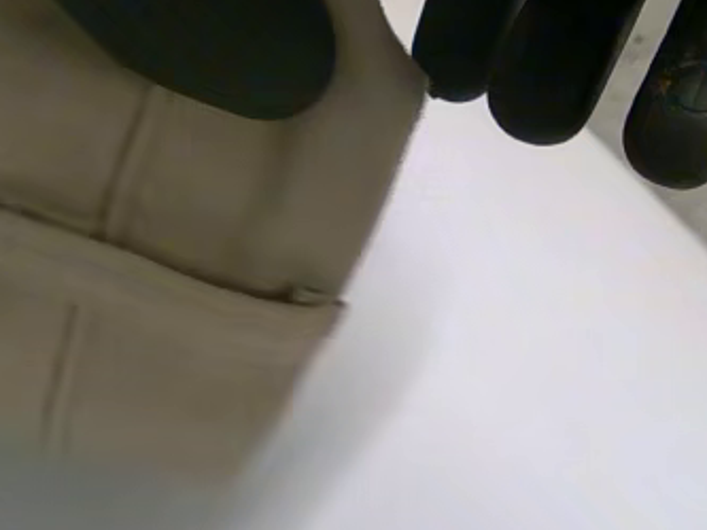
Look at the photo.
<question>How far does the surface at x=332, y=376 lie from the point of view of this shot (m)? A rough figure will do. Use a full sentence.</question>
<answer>From where the picture was taken, the surface at x=332, y=376 is about 0.30 meters away.</answer>
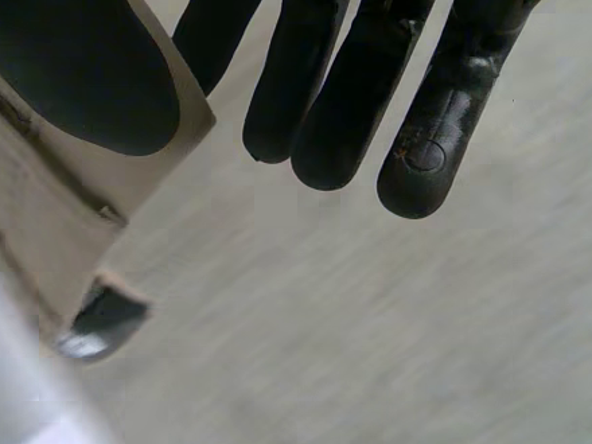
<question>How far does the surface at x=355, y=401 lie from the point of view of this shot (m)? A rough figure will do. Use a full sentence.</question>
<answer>From where the picture was taken, the surface at x=355, y=401 is about 0.62 meters away.</answer>
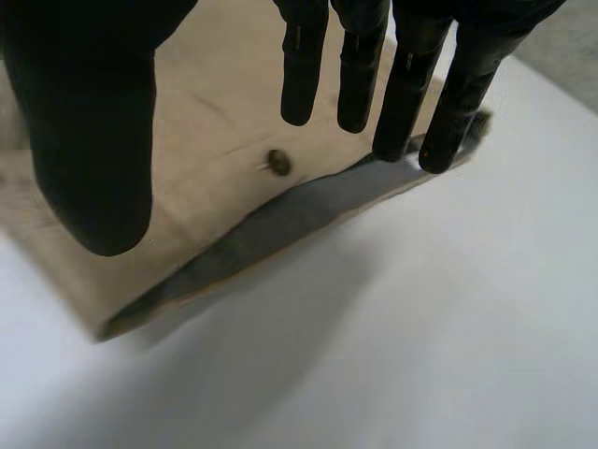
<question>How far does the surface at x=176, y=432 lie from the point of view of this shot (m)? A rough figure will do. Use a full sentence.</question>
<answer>From where the picture was taken, the surface at x=176, y=432 is about 0.16 meters away.</answer>
